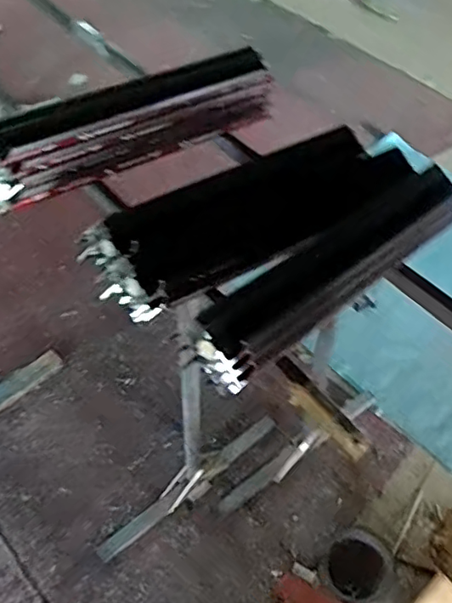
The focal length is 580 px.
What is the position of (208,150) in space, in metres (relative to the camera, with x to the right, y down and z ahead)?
(-0.034, -0.331, 1.263)

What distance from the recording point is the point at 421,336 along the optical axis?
207.3cm

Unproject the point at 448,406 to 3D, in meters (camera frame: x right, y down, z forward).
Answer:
(0.757, 0.354, 1.893)

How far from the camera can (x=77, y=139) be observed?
3.562ft

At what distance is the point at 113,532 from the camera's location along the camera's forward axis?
164.2cm

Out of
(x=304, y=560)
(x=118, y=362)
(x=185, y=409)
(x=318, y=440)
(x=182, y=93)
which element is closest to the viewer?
(x=182, y=93)

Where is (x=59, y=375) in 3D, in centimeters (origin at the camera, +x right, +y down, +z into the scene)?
(-54.7, 24.4, 200.8)

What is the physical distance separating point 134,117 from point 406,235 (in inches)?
22.46

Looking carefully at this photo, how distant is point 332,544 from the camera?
1569 mm

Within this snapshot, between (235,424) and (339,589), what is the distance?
0.55 meters

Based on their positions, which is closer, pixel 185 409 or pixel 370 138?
pixel 185 409

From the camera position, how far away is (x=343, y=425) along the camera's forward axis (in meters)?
0.79

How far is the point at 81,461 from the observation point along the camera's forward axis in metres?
1.78

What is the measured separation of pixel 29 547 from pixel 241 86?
1.32m

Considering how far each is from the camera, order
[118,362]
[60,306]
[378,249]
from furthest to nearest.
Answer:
1. [60,306]
2. [118,362]
3. [378,249]

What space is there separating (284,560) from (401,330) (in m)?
0.94

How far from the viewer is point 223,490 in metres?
1.69

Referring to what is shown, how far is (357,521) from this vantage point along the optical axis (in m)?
1.60

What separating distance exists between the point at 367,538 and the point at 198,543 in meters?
0.46

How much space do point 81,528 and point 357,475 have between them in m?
0.79

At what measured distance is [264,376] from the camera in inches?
71.41

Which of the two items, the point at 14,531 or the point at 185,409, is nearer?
the point at 185,409
